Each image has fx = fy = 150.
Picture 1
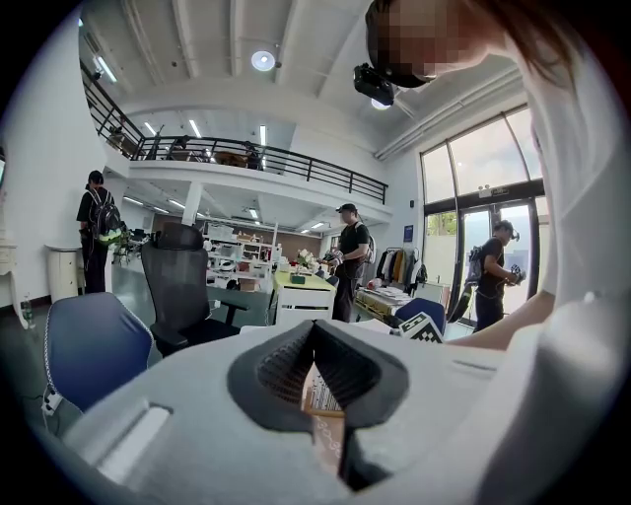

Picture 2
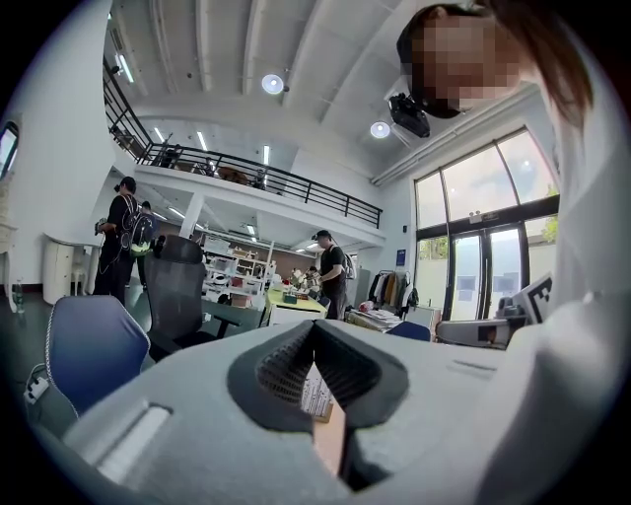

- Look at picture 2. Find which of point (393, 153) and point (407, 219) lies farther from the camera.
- Point (393, 153)
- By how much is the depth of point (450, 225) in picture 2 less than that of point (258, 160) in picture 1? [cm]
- 75 cm
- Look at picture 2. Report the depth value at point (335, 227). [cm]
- Approx. 395 cm
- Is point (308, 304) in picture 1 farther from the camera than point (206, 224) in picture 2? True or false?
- False
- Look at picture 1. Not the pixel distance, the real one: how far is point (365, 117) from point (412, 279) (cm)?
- Approx. 519 cm
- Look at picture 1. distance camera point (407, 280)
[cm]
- Approx. 311 cm
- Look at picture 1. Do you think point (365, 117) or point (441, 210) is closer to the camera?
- Point (441, 210)
